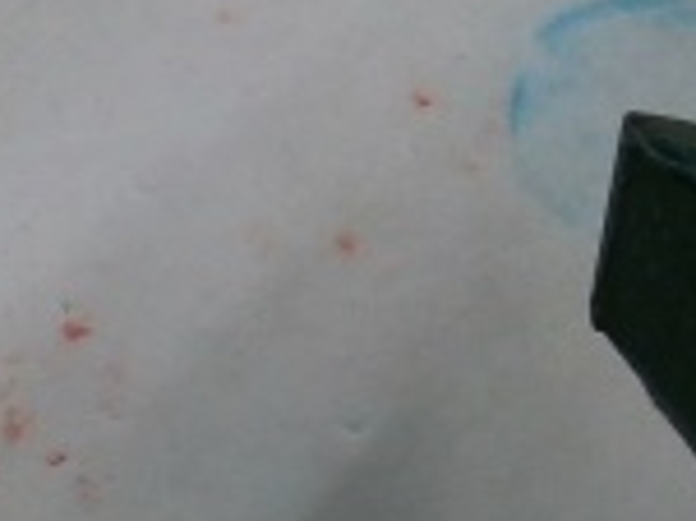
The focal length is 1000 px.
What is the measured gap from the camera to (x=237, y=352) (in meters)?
0.152

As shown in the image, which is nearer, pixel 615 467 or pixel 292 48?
pixel 615 467

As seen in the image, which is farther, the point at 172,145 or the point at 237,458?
the point at 172,145

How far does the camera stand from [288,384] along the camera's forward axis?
14.9 centimetres

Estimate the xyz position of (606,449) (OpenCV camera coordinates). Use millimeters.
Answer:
(34, 26, 142)

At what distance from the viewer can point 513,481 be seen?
0.140 m

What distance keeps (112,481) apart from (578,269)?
0.248ft

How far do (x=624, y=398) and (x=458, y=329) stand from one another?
0.024 metres

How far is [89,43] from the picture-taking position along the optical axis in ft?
0.601

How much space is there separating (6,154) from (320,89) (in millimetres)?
57

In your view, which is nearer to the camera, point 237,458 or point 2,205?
point 237,458

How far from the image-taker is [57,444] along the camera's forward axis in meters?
0.148

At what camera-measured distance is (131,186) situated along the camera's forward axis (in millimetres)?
168

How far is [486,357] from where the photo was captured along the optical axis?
0.149 m

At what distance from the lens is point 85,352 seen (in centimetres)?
15.5

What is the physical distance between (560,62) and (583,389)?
0.056m

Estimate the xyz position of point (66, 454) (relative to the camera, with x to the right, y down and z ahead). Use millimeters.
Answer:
(-43, 29, 147)

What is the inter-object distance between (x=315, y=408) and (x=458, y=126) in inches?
2.06

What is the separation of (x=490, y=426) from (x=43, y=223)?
8.1 cm

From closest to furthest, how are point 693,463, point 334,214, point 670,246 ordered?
point 670,246 < point 693,463 < point 334,214

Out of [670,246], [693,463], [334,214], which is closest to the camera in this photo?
[670,246]

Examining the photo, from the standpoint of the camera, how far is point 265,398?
149 millimetres

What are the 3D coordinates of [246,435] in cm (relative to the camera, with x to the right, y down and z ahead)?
(-1.5, 2.6, 14.7)
